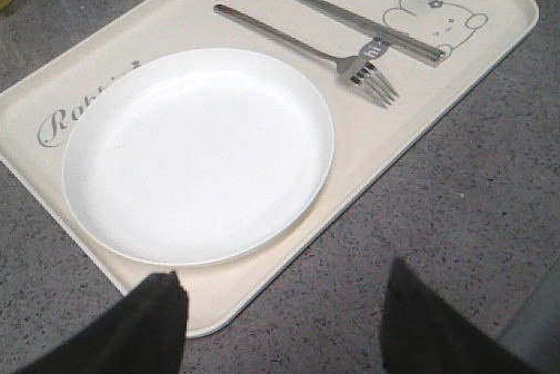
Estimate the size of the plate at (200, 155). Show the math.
Real size ≈ 18.0 cm
Opposite edges: (63, 168), (332, 146)
Size in pixels = sqrt((332 - 63)^2 + (168 - 146)^2) = 270 px
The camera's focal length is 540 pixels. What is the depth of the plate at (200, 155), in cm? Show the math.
Distance = focal length * real size / size in pixels = 540 * 18.0 / 270 = 36.0 cm
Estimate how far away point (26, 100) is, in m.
0.431
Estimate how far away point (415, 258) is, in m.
0.326
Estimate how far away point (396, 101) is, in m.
0.397
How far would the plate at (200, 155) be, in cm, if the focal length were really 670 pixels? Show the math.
Distance = focal length * real size / size in pixels = 670 * 18.0 / 270 = 44.7 cm
